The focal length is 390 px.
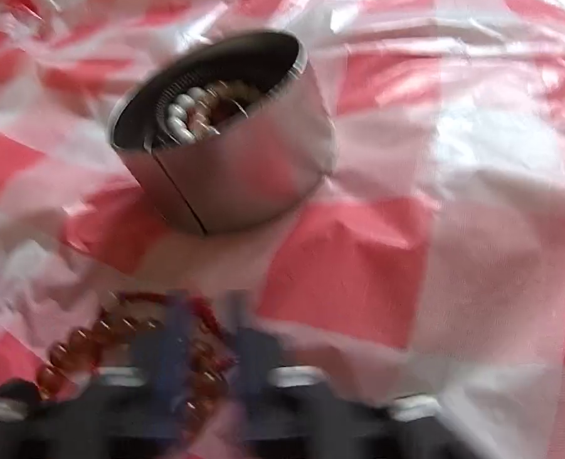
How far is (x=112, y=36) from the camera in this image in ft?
0.952

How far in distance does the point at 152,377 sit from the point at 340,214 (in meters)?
0.094

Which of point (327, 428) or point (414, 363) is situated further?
point (414, 363)

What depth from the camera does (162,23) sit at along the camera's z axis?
29.4cm

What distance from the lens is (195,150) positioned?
0.433ft

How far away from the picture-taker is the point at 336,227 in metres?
0.145

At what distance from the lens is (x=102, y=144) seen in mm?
217

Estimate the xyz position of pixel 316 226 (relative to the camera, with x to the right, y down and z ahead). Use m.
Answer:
(0.013, -0.001, 0.149)

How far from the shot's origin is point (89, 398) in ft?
0.226

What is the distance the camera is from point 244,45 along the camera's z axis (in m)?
0.186

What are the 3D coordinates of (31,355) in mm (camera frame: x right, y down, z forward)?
(-109, 59, 140)

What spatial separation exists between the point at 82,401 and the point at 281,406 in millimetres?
43

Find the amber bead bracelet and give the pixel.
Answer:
(87, 347)

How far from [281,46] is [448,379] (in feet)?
0.513

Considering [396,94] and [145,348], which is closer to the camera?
[145,348]

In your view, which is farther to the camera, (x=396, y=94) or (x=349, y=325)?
(x=396, y=94)

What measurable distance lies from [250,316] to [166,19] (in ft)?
0.963

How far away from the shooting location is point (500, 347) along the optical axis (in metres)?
0.105
